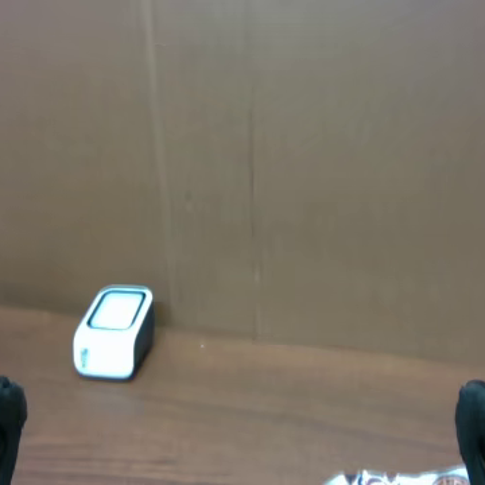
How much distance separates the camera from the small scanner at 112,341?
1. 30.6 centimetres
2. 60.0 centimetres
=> 2
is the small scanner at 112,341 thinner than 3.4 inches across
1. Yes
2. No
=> 2
